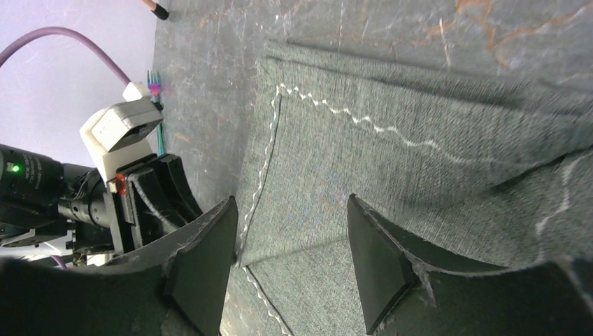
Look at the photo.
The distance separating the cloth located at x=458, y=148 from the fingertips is 8.3 centimetres.
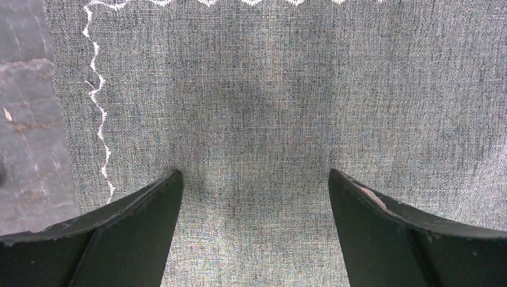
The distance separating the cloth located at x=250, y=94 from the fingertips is 4.7 centimetres.
